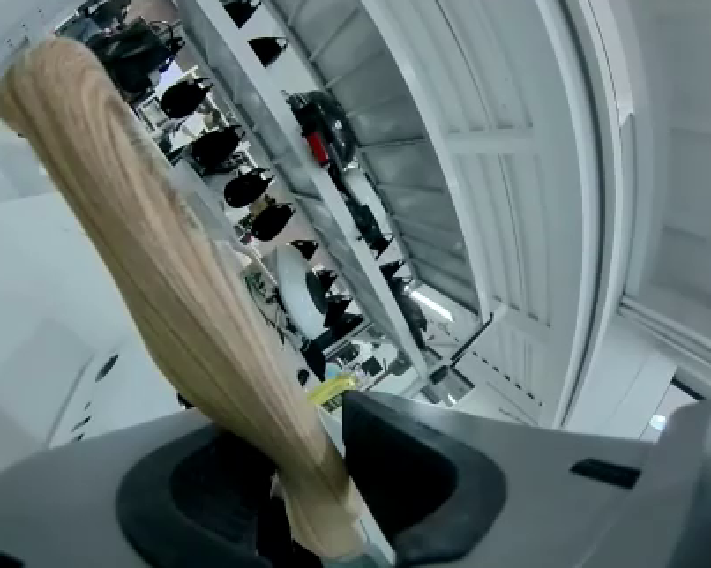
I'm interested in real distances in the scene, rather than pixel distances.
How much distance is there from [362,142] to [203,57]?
863mm

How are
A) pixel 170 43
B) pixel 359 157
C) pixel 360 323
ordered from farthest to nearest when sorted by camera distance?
pixel 360 323, pixel 359 157, pixel 170 43

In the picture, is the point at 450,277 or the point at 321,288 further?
the point at 450,277

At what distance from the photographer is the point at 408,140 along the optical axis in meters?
0.987

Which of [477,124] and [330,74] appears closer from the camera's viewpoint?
[330,74]

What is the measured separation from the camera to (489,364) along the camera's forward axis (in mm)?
4486

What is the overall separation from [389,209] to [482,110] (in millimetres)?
1096

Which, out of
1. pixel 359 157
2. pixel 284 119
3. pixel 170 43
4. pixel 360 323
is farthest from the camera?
pixel 360 323

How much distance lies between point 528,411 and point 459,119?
409.3cm

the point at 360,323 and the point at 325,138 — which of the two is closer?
the point at 325,138

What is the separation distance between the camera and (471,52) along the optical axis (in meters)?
1.382

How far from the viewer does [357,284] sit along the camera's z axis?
1482mm

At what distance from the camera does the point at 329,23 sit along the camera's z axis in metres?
0.767

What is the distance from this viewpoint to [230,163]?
3.587ft

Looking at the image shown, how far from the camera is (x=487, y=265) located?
9.621 ft

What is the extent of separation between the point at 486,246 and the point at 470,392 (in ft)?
9.187

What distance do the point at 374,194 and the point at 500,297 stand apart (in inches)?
108.41

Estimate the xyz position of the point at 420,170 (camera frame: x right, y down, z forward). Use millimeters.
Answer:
(281, -467, 1063)

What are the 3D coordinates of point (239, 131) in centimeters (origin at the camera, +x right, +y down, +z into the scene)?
(-52.1, -71.9, 104.9)

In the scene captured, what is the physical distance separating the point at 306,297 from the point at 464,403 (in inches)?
170.29

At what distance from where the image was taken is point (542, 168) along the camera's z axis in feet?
5.065

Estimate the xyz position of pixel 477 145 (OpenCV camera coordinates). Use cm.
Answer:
(88.4, -95.2, 171.7)

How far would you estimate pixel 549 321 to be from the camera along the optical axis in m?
2.536
